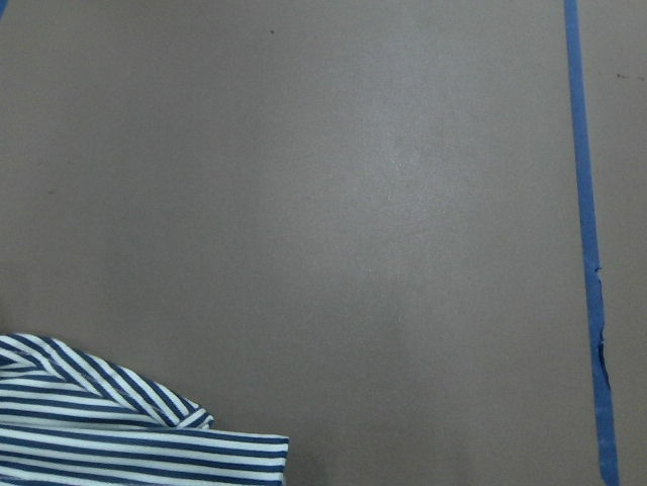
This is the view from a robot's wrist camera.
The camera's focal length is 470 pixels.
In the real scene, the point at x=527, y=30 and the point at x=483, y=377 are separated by 0.252 meters, point to point.
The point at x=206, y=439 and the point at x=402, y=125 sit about 0.221 meters from each other.
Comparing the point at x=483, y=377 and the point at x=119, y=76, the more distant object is the point at x=119, y=76.
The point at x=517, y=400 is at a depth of 0.256 meters.
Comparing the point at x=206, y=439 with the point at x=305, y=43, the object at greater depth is the point at x=305, y=43.
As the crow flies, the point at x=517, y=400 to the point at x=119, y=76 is 0.313 meters.
